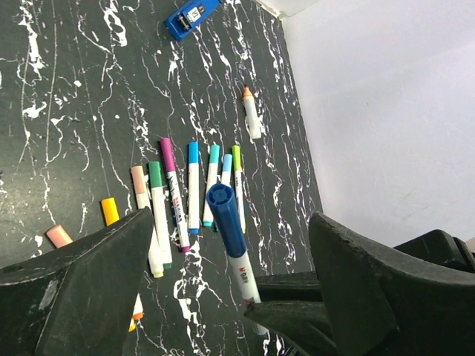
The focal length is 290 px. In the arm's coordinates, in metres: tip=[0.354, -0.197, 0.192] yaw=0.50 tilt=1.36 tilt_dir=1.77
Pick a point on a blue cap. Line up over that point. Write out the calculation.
Blue cap: at (221, 199)
Where the gripper would land: (62, 240)
Gap right in the picture ~ -0.023 m (as if seen from straight overhead; perspective puts the point's pixel right of the landing spot)
Gap up in the picture ~ 0.002 m
Picture right, in the arm's axes = (cos(yaw), sin(yaw)) = (cos(0.50), sin(0.50)) = (0.878, 0.479)
Picture up, in the arm's axes = (-sin(yaw), cos(yaw)) = (-0.479, 0.878)
Move = gap right * picture right + gap up * picture up = -0.023 * (0.878, 0.479) + 0.002 * (-0.479, 0.878) = (-0.021, -0.009) m
Goal = tip + move = (0.354, -0.197) + (-0.021, -0.009) = (0.333, -0.206) m
Distance to move = sqrt((-0.021)**2 + (-0.009)**2) = 0.023 m
Lined up before moving (within 0.02 m)? 0.023 >= 0.02, so no
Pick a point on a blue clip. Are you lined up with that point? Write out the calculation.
Blue clip: at (191, 16)
Where the gripper would land: (62, 240)
Gap right in the picture ~ 0.092 m
Gap up in the picture ~ 0.310 m
Picture right, in the arm's axes = (cos(yaw), sin(yaw)) = (cos(0.50), sin(0.50)) = (0.878, 0.479)
Picture up, in the arm's axes = (-sin(yaw), cos(yaw)) = (-0.479, 0.878)
Move = gap right * picture right + gap up * picture up = 0.092 * (0.878, 0.479) + 0.310 * (-0.479, 0.878) = (-0.068, 0.316) m
Goal = tip + move = (0.354, -0.197) + (-0.068, 0.316) = (0.286, 0.119) m
Distance to move = sqrt((-0.068)**2 + 0.316**2) = 0.323 m
Lined up (within 0.02 m)? 0.323 >= 0.02, so no
